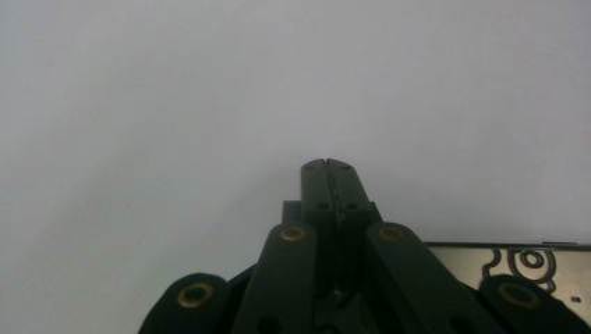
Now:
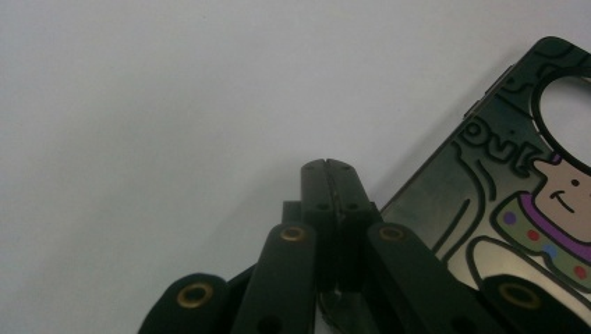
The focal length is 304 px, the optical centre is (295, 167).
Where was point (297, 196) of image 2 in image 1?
moved
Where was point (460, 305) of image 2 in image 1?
on the gripper
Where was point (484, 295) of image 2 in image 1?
on the gripper
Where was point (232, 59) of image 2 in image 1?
out of view
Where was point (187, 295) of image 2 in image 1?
on the gripper
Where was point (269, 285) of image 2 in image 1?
on the gripper
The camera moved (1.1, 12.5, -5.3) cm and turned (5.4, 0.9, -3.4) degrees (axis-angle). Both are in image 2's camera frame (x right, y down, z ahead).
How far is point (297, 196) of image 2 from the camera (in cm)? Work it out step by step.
Same point in image 1: it moved, so can't triangulate
Depth by eye ≈ 10.7 cm
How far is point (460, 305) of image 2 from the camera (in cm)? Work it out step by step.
Same point in image 1: it moves with the camera, so can't triangulate
Depth by eye ≈ 5.2 cm
